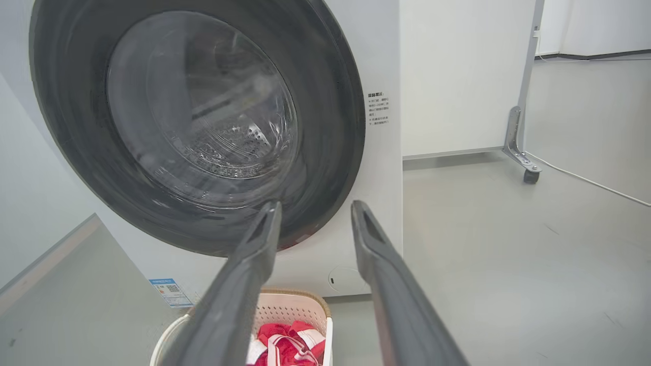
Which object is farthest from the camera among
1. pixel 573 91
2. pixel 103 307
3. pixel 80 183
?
pixel 573 91

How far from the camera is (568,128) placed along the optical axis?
1.213m

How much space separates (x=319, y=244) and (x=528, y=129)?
1.402 meters

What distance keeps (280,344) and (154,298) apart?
52.2 centimetres

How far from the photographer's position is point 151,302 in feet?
2.455

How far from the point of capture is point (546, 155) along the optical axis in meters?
1.044

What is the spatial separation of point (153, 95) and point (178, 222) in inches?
8.71

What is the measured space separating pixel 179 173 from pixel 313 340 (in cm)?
39.0

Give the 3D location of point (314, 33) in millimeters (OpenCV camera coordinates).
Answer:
(-13, -207, 302)

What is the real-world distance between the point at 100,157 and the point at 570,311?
3.158 ft

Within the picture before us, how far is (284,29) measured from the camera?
0.306 metres

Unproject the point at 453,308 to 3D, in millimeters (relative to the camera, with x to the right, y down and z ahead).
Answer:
(294, 242, 567)

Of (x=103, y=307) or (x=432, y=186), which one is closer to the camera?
(x=103, y=307)

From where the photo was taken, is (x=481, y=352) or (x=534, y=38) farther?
(x=534, y=38)

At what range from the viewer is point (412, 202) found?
37.30 inches

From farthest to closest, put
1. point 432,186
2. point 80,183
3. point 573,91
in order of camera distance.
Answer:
point 573,91 > point 432,186 > point 80,183

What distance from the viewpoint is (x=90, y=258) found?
100.2 centimetres

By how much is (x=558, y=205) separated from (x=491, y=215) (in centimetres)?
21.9

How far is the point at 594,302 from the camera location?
0.515 metres

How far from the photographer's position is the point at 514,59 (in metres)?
0.848

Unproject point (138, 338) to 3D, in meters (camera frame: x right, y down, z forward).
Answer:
(-0.496, 0.360, 0.647)

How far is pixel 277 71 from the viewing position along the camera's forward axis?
35.2 cm

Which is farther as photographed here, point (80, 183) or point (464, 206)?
point (464, 206)
